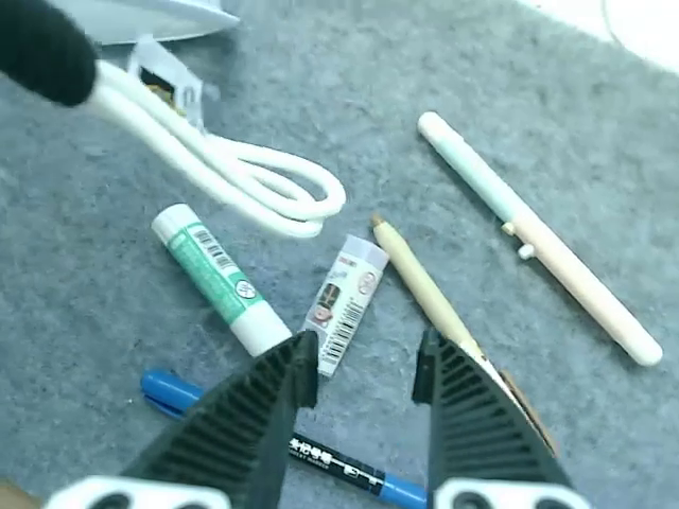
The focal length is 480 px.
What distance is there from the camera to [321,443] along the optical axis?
0.211m

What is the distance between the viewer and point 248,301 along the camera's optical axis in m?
0.207

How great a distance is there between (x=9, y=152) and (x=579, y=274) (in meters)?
0.285

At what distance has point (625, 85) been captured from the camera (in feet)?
0.732

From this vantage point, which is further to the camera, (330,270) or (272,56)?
(272,56)

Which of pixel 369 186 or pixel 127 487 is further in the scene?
pixel 369 186

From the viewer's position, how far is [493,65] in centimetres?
23.1

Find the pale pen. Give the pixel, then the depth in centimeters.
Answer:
[542,244], 20.6 centimeters

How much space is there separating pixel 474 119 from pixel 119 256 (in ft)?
0.603

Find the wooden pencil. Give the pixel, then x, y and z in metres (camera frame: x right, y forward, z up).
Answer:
[425,281], at (0.033, 0.210, -0.012)

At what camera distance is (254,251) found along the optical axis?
22.8 centimetres

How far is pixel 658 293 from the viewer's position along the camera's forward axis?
20.7 centimetres

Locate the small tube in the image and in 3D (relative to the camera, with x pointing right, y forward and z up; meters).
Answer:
[346, 302], at (-0.002, 0.202, -0.020)

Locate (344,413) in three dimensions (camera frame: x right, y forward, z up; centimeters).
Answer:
(-0.3, 21.2, -7.0)

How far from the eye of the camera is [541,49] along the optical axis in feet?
0.754

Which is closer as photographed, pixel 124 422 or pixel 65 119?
pixel 124 422

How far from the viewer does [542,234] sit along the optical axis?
0.206m

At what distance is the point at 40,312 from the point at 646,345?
10.77 inches

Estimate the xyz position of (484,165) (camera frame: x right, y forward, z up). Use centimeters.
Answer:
(6.0, 21.6, 4.0)

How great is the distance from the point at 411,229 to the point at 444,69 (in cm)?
8.1
